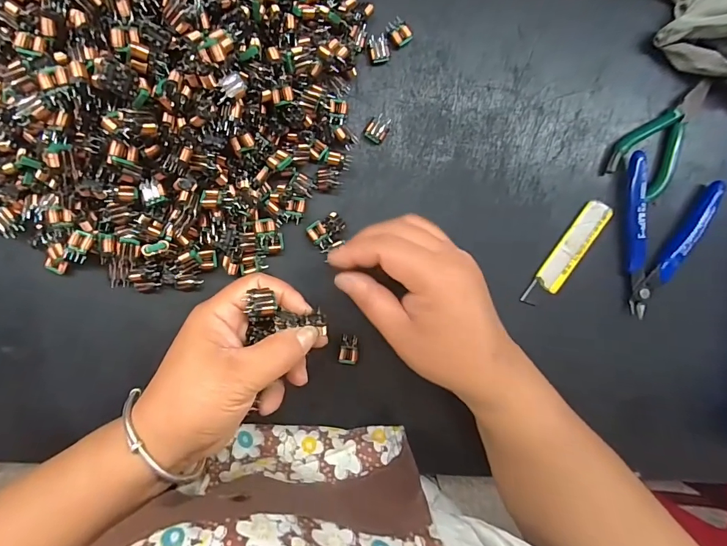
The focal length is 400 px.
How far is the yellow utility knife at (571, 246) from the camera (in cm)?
30.6
